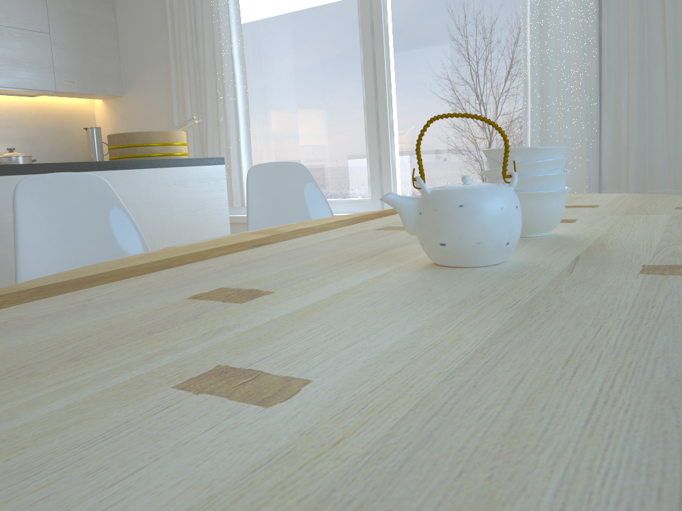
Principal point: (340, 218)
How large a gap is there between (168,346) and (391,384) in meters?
0.22

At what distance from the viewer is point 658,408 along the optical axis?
34 centimetres

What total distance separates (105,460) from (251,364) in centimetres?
15

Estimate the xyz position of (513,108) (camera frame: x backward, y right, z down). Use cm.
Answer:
(-333, 97, -62)

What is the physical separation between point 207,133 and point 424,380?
406cm

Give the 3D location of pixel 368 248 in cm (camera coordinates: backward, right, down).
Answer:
(-103, 5, 5)

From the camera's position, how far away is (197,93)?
4.33 metres

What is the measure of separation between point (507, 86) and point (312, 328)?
307 cm

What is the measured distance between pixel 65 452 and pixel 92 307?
399mm

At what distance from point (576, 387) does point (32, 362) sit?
429mm

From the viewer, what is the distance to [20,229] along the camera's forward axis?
53.9 inches

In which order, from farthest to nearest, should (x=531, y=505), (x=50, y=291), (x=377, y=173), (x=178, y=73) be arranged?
(x=178, y=73) > (x=377, y=173) > (x=50, y=291) > (x=531, y=505)

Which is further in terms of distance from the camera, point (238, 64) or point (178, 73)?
point (178, 73)

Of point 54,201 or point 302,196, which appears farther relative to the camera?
point 302,196

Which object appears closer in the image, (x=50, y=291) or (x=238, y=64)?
(x=50, y=291)

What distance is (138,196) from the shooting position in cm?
256

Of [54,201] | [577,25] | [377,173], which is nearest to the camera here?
[54,201]

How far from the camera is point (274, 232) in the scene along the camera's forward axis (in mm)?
1384

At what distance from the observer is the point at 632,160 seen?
2.85 m

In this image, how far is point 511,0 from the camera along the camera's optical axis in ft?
10.7

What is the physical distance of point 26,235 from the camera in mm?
1382

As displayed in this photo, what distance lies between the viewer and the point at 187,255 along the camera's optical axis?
3.59 ft

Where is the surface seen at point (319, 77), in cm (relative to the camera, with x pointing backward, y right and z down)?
(-398, -15, -95)
